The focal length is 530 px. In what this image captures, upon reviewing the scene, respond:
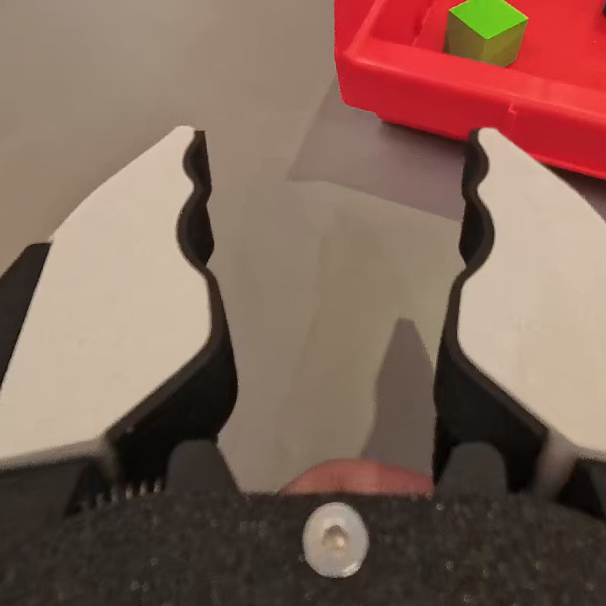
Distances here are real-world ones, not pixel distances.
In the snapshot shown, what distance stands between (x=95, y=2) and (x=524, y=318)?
30.8 cm

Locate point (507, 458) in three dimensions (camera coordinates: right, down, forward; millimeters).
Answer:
(27, 18, 73)

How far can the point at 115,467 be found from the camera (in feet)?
0.232

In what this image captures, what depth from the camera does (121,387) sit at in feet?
0.240

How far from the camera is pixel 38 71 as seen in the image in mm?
264

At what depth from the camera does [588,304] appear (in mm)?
78

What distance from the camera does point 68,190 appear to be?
0.233m

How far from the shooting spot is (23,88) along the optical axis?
260 millimetres

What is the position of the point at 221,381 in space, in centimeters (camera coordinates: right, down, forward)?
(-1.1, 0.9, 7.8)

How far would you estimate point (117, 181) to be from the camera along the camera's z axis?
10.3cm

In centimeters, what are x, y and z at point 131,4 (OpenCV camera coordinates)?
(-9.8, -17.0, 27.7)

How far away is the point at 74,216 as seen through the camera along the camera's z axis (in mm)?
97

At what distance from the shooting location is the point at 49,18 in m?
0.280
